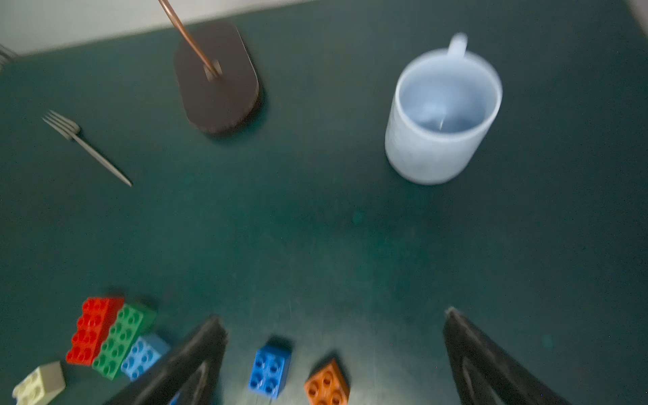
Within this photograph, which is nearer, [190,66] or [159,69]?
[190,66]

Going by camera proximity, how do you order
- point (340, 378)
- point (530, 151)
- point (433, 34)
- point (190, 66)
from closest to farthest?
point (340, 378)
point (530, 151)
point (433, 34)
point (190, 66)

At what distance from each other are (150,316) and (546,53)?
605mm

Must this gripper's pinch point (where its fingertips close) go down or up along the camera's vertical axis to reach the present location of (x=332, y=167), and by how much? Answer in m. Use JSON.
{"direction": "up", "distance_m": 0.092}

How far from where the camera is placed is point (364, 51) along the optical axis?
36.0cm

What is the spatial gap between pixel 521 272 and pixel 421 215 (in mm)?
110

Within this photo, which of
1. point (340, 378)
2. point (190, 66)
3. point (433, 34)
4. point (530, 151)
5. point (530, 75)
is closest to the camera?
point (340, 378)

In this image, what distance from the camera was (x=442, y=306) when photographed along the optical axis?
0.237 m

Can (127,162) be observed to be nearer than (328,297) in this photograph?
No

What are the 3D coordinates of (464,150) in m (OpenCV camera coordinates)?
(0.136, -0.046, 0.222)

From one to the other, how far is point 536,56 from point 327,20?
1.039 ft

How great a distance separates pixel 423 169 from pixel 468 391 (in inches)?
7.90

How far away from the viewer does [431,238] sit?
0.259 m

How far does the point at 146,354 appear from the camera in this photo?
24.5cm

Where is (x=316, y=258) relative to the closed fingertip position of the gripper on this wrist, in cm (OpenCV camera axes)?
(-1.1, 1.4, 17.7)

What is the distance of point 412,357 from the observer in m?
0.228

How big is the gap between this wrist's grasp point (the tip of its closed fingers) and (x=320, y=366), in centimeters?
18.1

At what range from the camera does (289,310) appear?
259 mm

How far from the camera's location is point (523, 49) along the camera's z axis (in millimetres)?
315

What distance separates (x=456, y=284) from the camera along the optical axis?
0.241 m

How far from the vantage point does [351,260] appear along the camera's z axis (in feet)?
0.869

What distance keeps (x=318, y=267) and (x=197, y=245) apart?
0.546 ft

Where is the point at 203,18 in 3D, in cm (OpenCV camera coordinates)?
(-24.3, -34.0, 45.2)

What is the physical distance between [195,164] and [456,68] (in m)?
0.356

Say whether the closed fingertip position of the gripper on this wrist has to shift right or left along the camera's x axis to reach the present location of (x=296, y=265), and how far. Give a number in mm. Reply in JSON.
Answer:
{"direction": "left", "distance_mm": 35}

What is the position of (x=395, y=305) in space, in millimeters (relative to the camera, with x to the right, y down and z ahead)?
(76, 105, 244)

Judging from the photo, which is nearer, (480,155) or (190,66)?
(480,155)
